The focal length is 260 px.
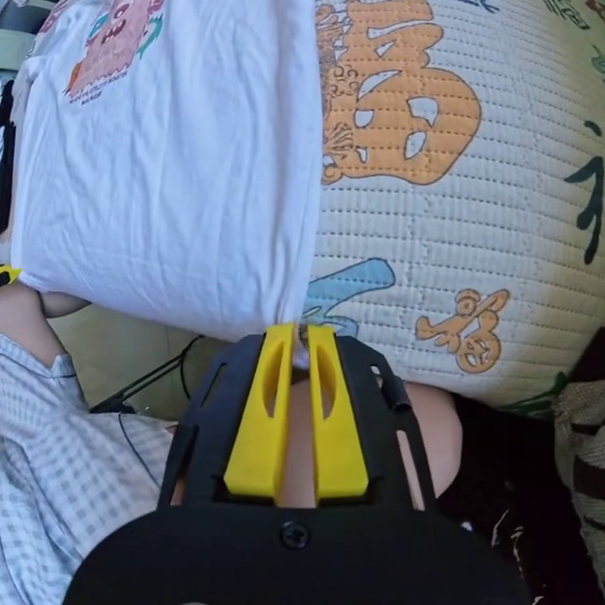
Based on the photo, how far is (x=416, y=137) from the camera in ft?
0.459

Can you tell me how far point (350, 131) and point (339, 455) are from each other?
0.582ft

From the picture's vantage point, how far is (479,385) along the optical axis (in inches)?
6.29

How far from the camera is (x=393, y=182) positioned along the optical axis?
149mm

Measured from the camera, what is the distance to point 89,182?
225 mm

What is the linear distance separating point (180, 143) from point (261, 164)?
84 mm

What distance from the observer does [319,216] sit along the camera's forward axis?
6.48 inches

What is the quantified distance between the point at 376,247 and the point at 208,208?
12.7cm

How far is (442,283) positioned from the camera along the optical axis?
0.489ft

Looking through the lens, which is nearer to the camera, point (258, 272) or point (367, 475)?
point (367, 475)

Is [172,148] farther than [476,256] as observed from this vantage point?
Yes

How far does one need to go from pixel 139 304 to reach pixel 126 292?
2.1cm

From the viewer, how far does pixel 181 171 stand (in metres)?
0.190

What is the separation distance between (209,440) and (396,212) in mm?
153

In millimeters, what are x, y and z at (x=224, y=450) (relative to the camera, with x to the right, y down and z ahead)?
(-21, 40, 62)

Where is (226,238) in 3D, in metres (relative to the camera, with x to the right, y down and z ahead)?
(-0.056, -0.048, 0.188)

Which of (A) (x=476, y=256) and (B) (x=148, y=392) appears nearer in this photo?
(A) (x=476, y=256)

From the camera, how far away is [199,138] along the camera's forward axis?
180 mm

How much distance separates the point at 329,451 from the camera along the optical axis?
6.3 centimetres

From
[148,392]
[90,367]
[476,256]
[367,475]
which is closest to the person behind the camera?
[367,475]

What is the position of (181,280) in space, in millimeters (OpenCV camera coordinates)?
(-104, -21, 212)

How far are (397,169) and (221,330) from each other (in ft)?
0.616

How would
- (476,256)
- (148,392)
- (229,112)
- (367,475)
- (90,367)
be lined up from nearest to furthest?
(367,475), (476,256), (229,112), (148,392), (90,367)
